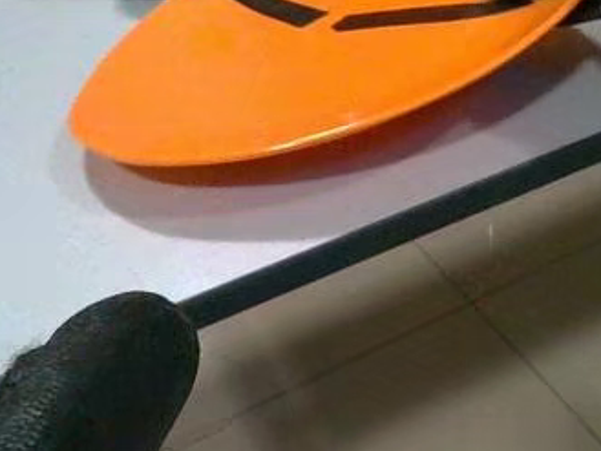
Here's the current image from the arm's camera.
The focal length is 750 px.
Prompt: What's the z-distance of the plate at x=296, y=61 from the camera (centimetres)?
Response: around 33.8 cm

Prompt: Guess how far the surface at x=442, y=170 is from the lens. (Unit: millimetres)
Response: around 277 mm

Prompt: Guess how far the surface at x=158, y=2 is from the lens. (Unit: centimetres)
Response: around 42.1 cm

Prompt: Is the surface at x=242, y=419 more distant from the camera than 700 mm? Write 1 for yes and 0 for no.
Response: 1

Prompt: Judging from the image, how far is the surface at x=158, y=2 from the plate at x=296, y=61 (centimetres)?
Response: around 12.2 cm

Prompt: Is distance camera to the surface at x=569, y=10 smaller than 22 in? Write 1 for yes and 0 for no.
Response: 1

